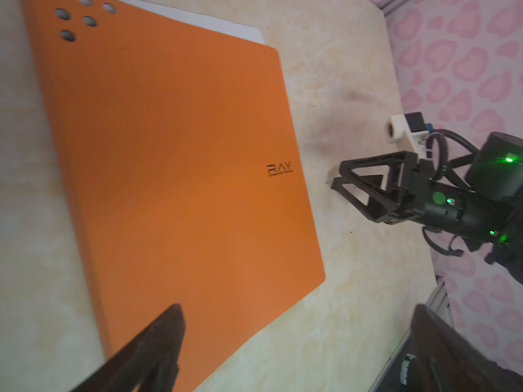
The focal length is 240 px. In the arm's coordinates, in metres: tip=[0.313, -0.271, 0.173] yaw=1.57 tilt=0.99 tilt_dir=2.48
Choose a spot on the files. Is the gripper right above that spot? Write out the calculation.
Files: pixel (222, 23)
Where the gripper would land: (169, 282)
Error right in the picture: about 0.024 m
Error up in the picture: about 0.267 m
Picture right, in the arm's axes = (cos(yaw), sin(yaw)) = (cos(1.57), sin(1.57)) = (0.001, 1.000)
Picture up, in the arm's axes = (-sin(yaw), cos(yaw)) = (-1.000, 0.001)
Move = error right * picture right + error up * picture up = 0.024 * (0.001, 1.000) + 0.267 * (-1.000, 0.001) = (-0.267, 0.024) m
New position = tip + move = (0.313, -0.271) + (-0.267, 0.024) = (0.046, -0.247) m
Distance to move = sqrt((-0.267)^2 + 0.024^2) = 0.268 m
Lined up (within 0.02 m)? 0.268 >= 0.02, so no
